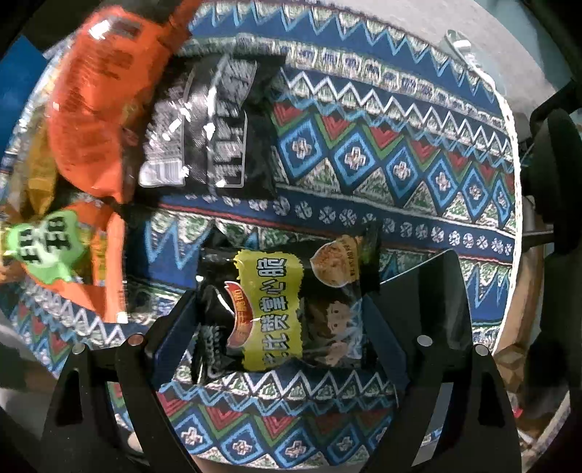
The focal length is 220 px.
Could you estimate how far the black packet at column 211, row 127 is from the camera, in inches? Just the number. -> 3.9
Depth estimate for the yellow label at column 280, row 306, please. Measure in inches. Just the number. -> 3.6
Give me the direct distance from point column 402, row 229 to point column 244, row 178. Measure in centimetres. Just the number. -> 10.4
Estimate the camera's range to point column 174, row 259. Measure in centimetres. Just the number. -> 12.7
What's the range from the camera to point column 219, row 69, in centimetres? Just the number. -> 9.6
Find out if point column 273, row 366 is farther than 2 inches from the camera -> yes
